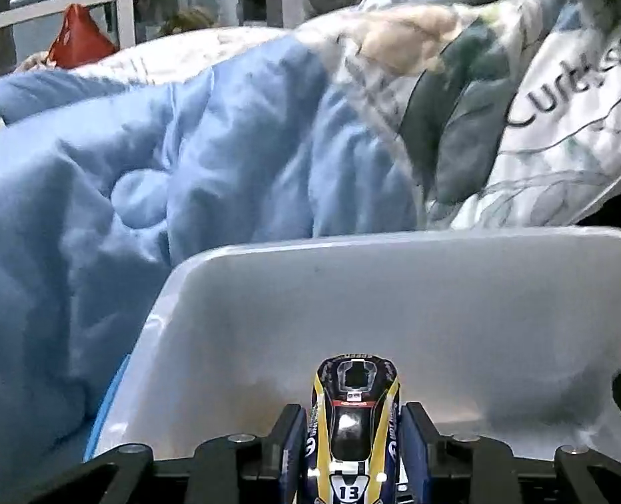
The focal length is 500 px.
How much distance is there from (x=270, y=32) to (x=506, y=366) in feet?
2.106

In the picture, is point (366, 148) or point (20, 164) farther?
point (366, 148)

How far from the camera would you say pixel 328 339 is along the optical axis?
0.290 meters

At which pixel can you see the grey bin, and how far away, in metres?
(420, 311), 0.280 metres

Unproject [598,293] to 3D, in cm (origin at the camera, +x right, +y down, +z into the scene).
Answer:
(17.2, 2.2, 26.2)

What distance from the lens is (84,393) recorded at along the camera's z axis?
0.260m

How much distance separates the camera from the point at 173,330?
22.6 centimetres

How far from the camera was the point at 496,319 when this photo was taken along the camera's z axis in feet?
0.915

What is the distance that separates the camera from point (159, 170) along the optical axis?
0.298 meters

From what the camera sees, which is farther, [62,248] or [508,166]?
[508,166]

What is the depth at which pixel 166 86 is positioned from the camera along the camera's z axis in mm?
329

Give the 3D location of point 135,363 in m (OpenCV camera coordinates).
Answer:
(-0.075, 0.046, 0.198)

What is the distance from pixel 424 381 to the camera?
0.303 metres

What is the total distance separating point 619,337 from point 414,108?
7.97 inches

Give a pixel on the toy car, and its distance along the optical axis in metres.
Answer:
(351,451), 0.121 metres

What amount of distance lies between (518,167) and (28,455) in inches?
14.32

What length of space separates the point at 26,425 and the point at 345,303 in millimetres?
191

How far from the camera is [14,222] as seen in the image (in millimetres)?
224

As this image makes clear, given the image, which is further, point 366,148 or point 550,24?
point 550,24
